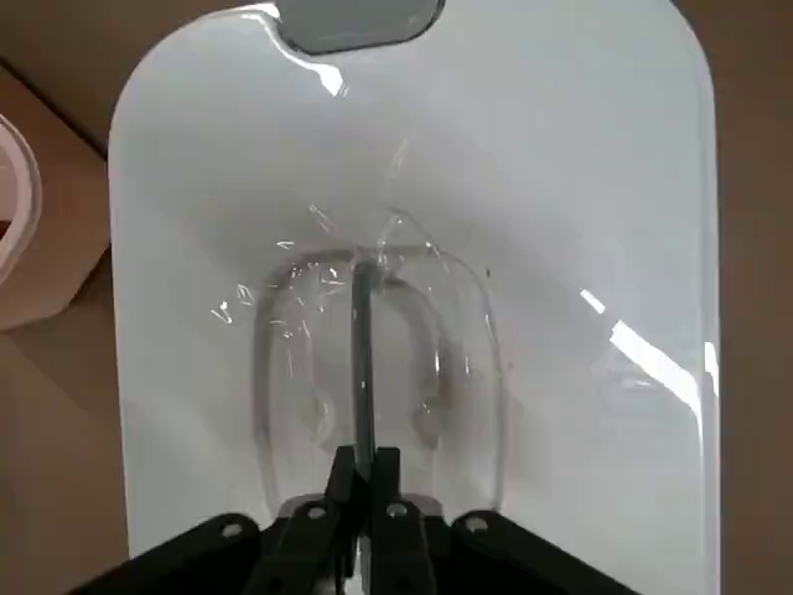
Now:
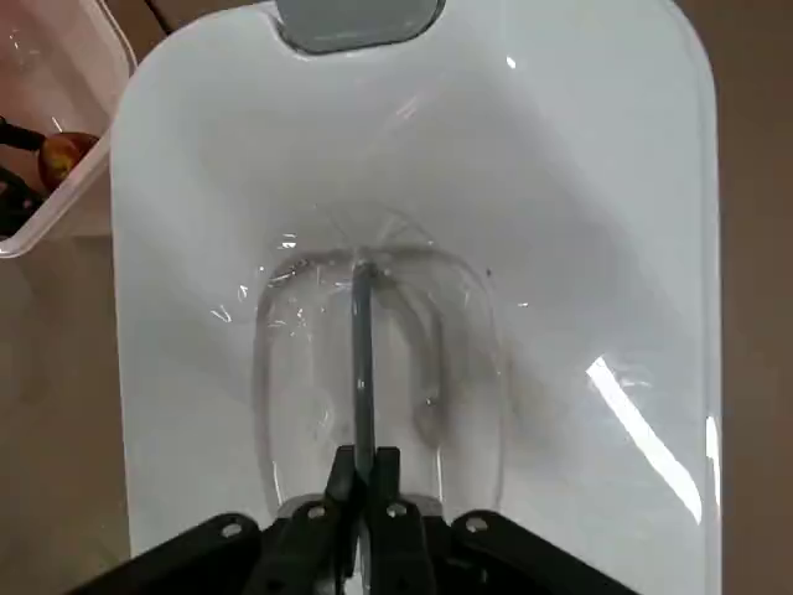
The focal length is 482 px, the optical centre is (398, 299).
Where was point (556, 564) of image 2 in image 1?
on the gripper
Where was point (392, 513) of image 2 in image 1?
on the gripper
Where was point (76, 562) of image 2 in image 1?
out of view
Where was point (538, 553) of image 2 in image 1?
on the gripper
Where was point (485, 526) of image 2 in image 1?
on the gripper
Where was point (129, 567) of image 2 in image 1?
on the gripper
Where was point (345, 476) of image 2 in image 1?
on the gripper
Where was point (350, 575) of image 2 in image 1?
on the gripper
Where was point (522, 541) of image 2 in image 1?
on the gripper
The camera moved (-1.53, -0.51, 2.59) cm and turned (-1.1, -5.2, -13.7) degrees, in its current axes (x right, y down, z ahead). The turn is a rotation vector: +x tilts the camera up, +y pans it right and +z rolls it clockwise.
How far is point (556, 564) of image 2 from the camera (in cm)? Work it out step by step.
Match in image 1: it moves with the camera, so can't triangulate
Depth ≈ 8.8 cm
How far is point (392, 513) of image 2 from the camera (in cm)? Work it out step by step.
Match in image 1: it moves with the camera, so can't triangulate
Depth ≈ 10.7 cm
